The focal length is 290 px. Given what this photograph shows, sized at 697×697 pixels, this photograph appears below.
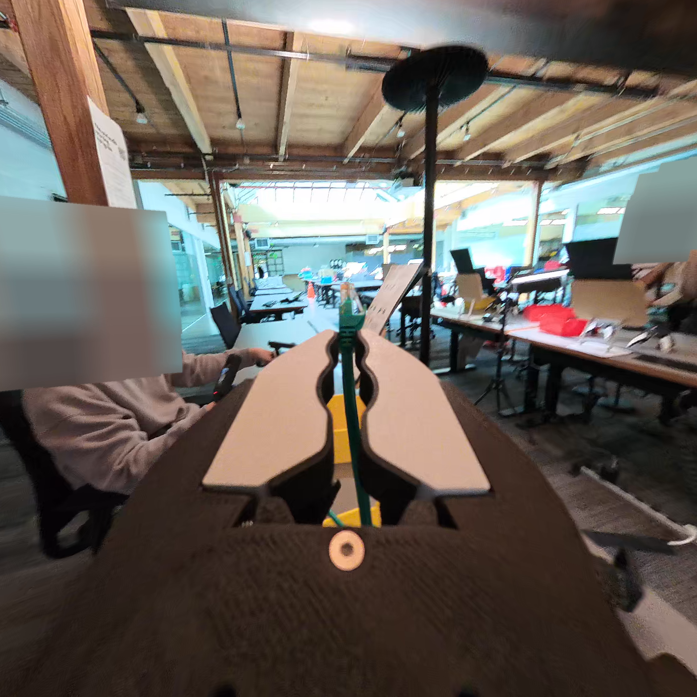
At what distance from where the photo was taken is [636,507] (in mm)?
1480

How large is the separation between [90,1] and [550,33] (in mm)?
3449

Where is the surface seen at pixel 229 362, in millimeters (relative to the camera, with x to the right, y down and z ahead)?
(-463, 54, 1138)

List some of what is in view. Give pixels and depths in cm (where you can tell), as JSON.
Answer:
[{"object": "yellow bin", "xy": [341, 433]}, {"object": "black pole", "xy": [429, 226], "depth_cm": 132.6}, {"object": "green ethernet cord", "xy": [350, 377]}]

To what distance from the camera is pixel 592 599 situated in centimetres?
4.9

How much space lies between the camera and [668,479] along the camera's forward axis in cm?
163.6

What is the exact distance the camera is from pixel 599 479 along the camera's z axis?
1.656 metres

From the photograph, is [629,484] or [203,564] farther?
[629,484]

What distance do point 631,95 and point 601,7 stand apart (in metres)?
2.736

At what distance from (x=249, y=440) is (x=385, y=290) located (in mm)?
1099

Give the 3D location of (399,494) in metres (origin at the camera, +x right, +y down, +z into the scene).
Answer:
(0.012, 0.035, 0.070)

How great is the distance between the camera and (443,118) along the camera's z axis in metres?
4.570

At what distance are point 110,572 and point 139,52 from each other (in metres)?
4.763

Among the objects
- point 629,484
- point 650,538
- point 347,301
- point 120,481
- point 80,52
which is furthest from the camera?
point 629,484

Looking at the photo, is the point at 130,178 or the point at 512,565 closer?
the point at 512,565

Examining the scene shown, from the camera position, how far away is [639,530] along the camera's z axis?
4.436 ft

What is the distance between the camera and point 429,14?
1612mm

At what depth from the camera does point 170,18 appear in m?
2.634
